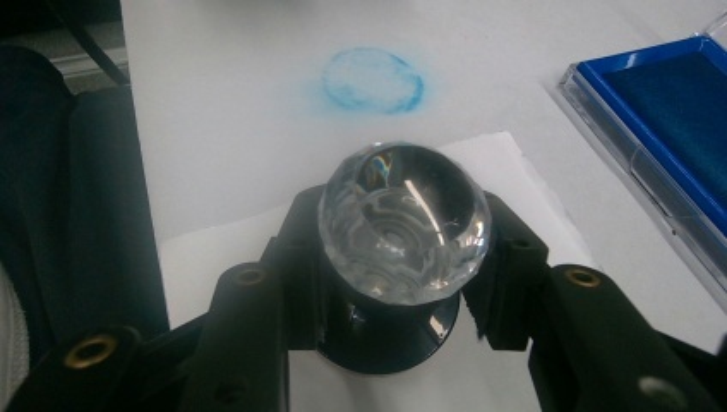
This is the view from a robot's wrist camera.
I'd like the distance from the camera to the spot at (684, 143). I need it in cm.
15.9 centimeters

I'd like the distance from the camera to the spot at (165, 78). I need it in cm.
17.0 centimeters

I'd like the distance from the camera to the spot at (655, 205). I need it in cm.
15.9 centimeters

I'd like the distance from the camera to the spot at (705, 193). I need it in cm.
14.5 centimeters

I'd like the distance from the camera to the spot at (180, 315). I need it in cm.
12.0 centimeters

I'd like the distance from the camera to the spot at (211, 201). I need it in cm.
14.2 centimeters

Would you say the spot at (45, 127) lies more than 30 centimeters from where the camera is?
no

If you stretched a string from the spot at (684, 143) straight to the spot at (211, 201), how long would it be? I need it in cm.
19.8 centimeters

